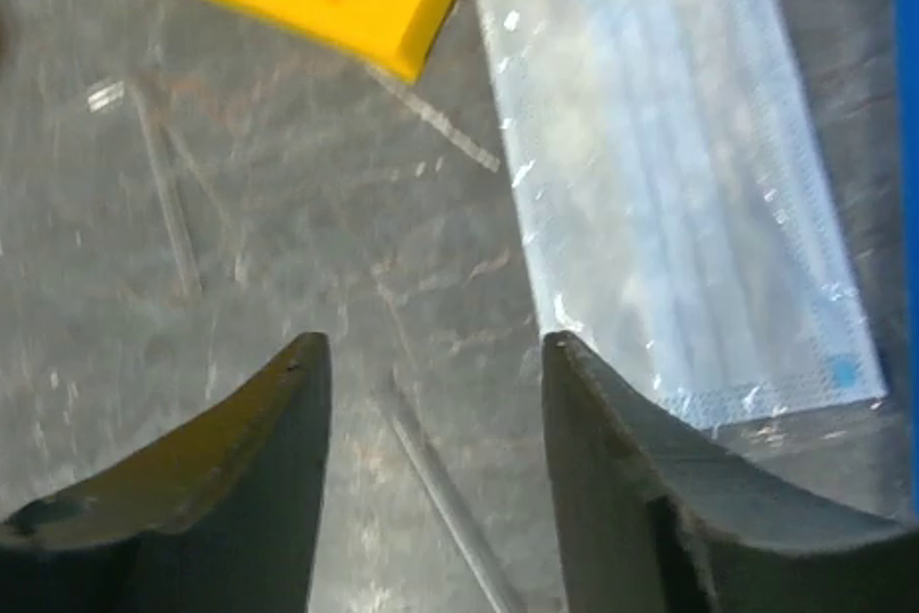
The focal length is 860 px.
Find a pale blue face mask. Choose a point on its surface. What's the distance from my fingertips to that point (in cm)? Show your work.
Where the fingertips would meet: at (435, 346), depth ≈ 15.0 cm
Pale blue face mask: at (684, 246), depth ≈ 26.4 cm
Ahead = object depth - fingertip depth = 26.4 - 15.0 = 11.4 cm
Right of the fingertips ≈ 7.6 cm
Down from the fingertips ≈ -1.8 cm
Total distance = √(ahead² + right² + down²) = √(11.4² + 7.6² + (-1.8)²) = 13.8 cm
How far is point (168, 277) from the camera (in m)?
0.323
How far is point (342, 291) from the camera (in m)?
0.300
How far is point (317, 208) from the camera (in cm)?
30.9
